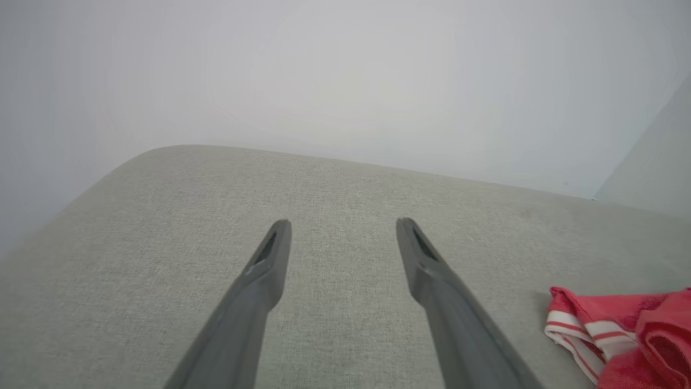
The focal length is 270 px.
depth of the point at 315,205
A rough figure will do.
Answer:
31 cm.
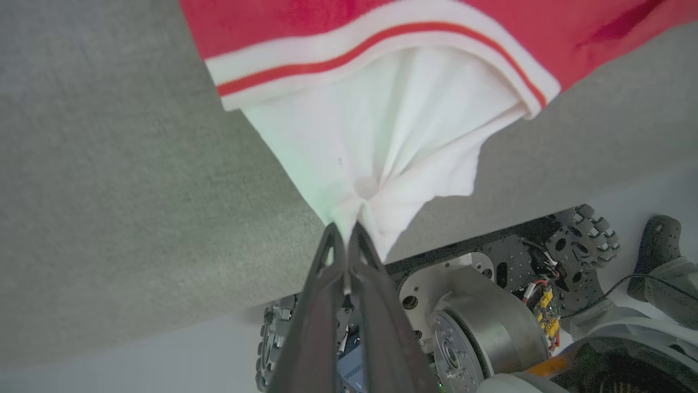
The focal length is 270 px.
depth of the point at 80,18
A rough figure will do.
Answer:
11 cm.
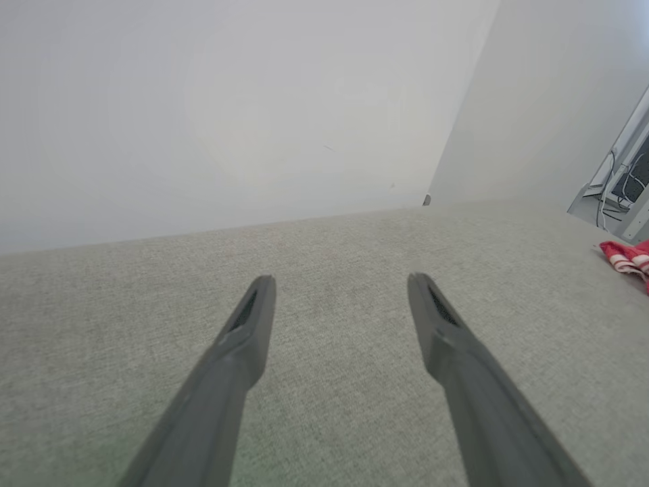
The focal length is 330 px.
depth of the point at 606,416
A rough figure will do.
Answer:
16 cm.
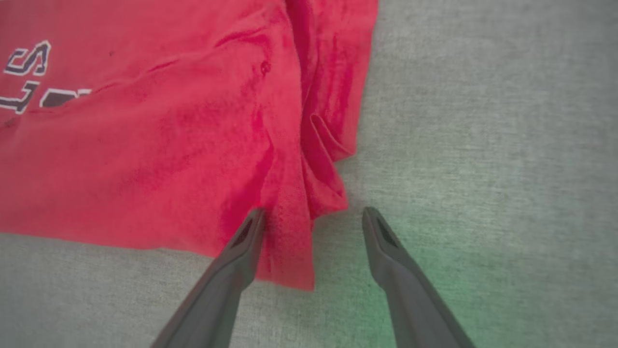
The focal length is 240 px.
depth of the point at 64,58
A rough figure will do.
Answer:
15 cm.
